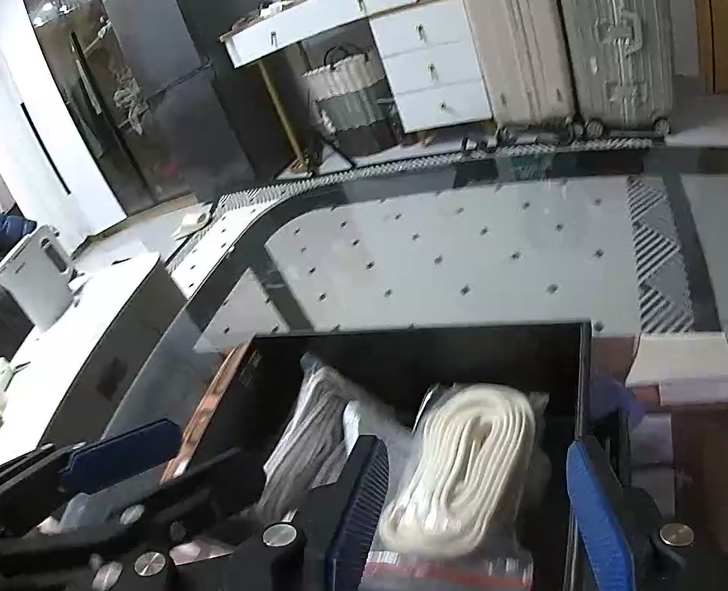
(1) What's the depth of the pouch @ <307, 438> in this frame? Give it in cm. Tell me briefly.
Solution: About 20.7 cm from the camera.
(2) quick check: pixel <297, 78> or pixel <588, 512> closer to cam? Tell me briefly.
Solution: Pretty sure it's pixel <588, 512>.
(3) The box @ <419, 341> — depth? Give it in cm. Tell me briefly.
Solution: Depth: 20.6 cm.
